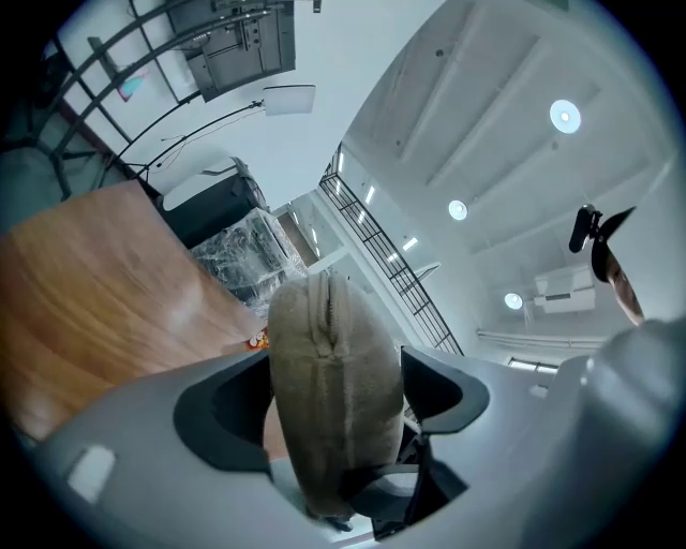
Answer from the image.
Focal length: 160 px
Distance (the surface at 236,316, the surface at 404,144) = 619 cm.
closer to camera (the surface at 443,284 vs the surface at 400,228) = The surface at 443,284.
the surface at 404,144 camera depth = 426 cm.
the surface at 236,316 depth value = 53 cm.
camera depth of the surface at 325,211 = 453 cm.
